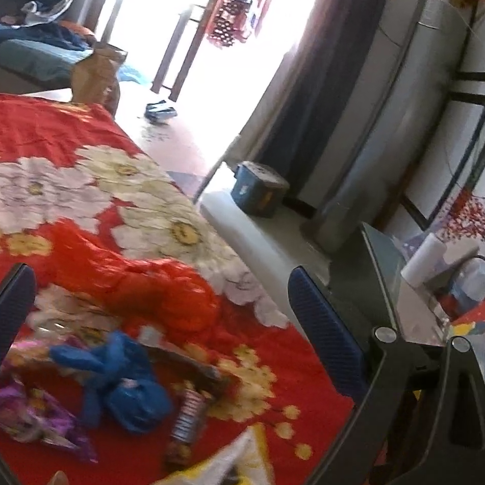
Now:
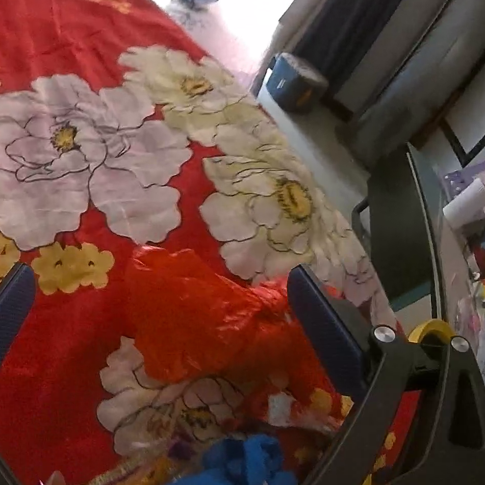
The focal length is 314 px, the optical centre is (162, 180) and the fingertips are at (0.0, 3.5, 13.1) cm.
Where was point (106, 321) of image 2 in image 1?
[43, 272]
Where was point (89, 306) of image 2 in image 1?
[36, 263]
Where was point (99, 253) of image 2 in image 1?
[46, 241]
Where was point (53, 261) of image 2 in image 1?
[19, 240]
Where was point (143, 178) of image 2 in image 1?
[78, 213]
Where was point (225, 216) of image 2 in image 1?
[128, 236]
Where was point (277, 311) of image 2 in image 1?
[142, 268]
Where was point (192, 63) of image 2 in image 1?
[127, 157]
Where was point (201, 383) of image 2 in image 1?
[99, 318]
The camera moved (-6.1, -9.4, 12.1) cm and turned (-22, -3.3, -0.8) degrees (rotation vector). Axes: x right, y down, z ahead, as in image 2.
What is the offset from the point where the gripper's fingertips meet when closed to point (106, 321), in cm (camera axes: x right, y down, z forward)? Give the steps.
In image 1: (43, 272)
Lens distortion: large, but it has little effect on this depth
Without the rotation = (43, 272) rotated by (22, 3.3, 0.8) degrees = (67, 147)
Disparity in y = 147 − 321 = -174 px
Pixels from centre = 147 − 180 = -33 px
Depth = (focal length × move down − pixels from centre × move ahead) / disparity = (314 × (-9.4) − (-33) × 12.1) / (-174) = (-2951.6 − (-399.3)) / (-174) = -2552.3 / (-174) = 14.7 cm
Right of the camera ≈ -2.9 cm
Down from the camera ≈ 7.2 cm
From the fingertips = (right, down, depth) − fingertips = (-2.9, 7.2, 14.7) − (0.0, 3.5, 13.1) = (-2.9, 3.7, 1.6) cm
If I closed now, would that point be between the fingertips? no
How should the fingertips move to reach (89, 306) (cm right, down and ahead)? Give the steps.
In image 1: (36, 263)
Lens distortion: large, but it has little effect on this depth
Without the rotation = (36, 263) rotated by (22, 3.3, 0.8) degrees = (59, 138)
Disparity in y = 138 − 306 = -168 px
Pixels from centre = 138 − 180 = -42 px
Depth = (focal length × move down − pixels from centre × move ahead) / disparity = (314 × (-9.4) − (-42) × 12.1) / (-168) = (-2951.6 − (-508.2)) / (-168) = -2443.4 / (-168) = 14.5 cm
Right of the camera ≈ -3.7 cm
Down from the camera ≈ 6.3 cm
From the fingertips = (right, down, depth) − fingertips = (-3.7, 6.3, 14.5) − (0.0, 3.5, 13.1) = (-3.7, 2.8, 1.4) cm
If I closed now, would that point be between the fingertips? no
